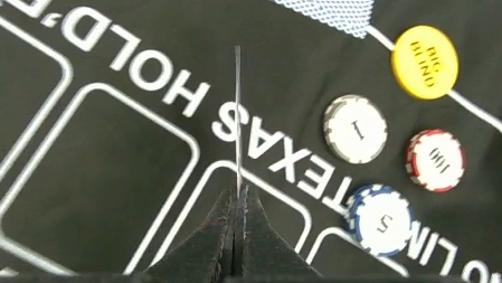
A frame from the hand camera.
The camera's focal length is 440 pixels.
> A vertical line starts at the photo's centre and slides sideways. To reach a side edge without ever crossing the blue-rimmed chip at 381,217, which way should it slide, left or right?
Left.
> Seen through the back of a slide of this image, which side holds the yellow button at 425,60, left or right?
Left.
